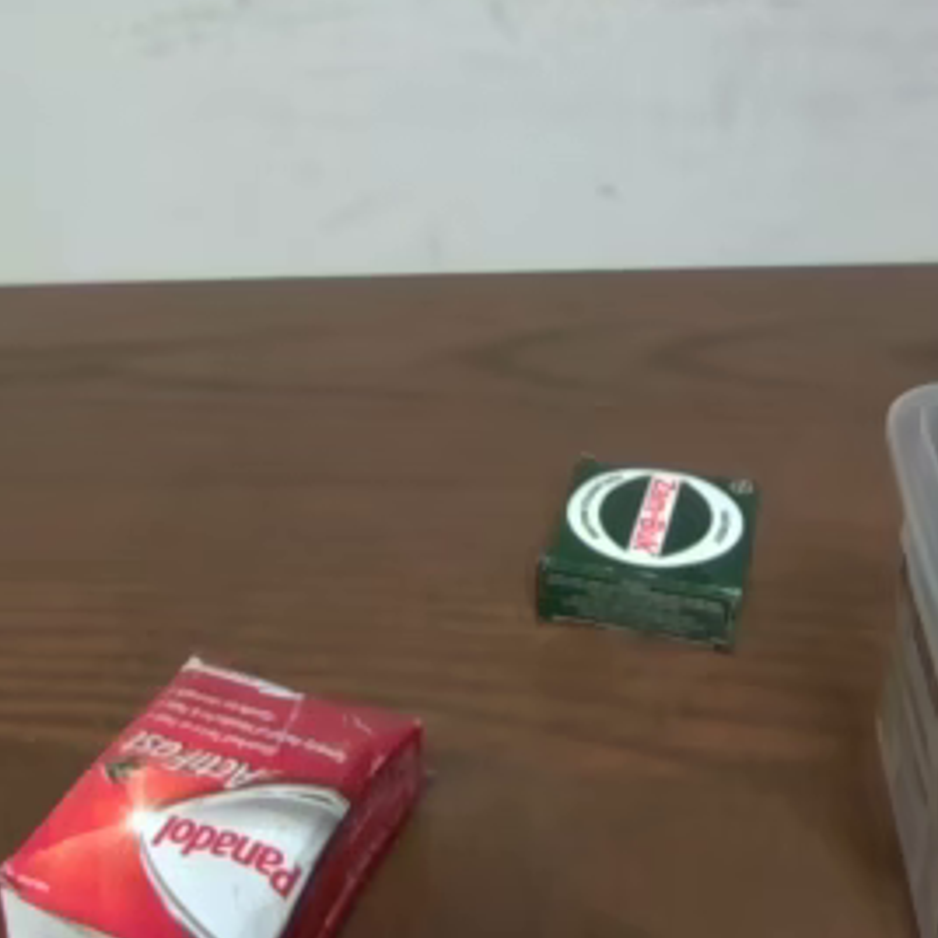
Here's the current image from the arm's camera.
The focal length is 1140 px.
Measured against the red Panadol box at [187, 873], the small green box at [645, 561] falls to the right in the image.
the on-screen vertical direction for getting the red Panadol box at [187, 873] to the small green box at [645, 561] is up
